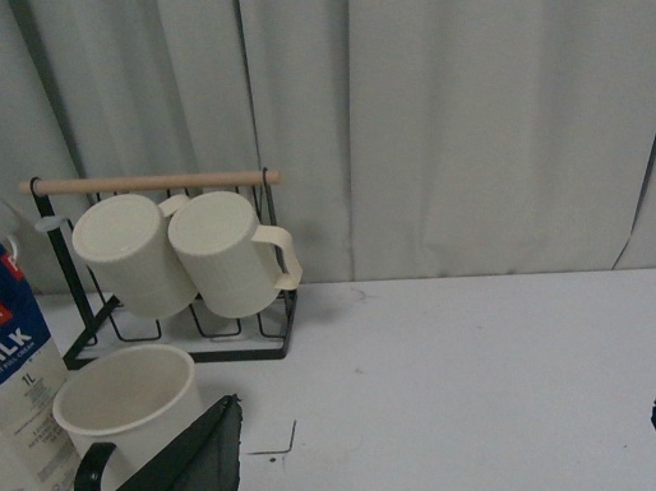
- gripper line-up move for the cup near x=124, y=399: Left: 22 cm; down: 22 cm
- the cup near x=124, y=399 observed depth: 41 cm
